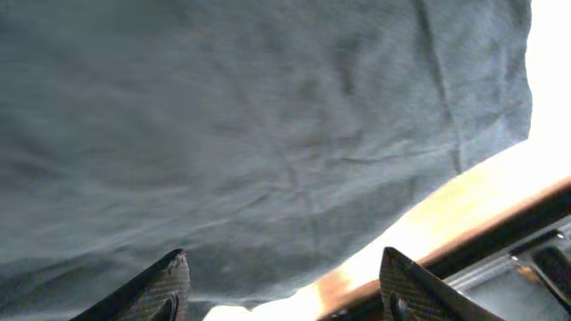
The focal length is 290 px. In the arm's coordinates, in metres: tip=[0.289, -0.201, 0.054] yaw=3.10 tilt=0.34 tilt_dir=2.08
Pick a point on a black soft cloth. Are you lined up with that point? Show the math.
Black soft cloth: pixel (233, 130)
Going straight down, the gripper lands at: (261, 141)
Offset right in the image ~ -0.013 m
Offset up in the image ~ 0.008 m
Image right, in the arm's axes = (cos(yaw), sin(yaw)) = (cos(3.10), sin(3.10)) = (-0.999, 0.042)
Image up, in the arm's axes = (-sin(yaw), cos(yaw)) = (-0.042, -0.999)
Move = offset right * image right + offset up * image up = -0.013 * (-0.999, 0.042) + 0.008 * (-0.042, -0.999) = (0.013, -0.009) m
Goal = tip + move = (0.289, -0.201) + (0.013, -0.009) = (0.302, -0.210) m
Length of the move = sqrt(0.013**2 + (-0.009)**2) = 0.016 m
Lined up (within 0.02 m)? 0.016 < 0.02, so yes
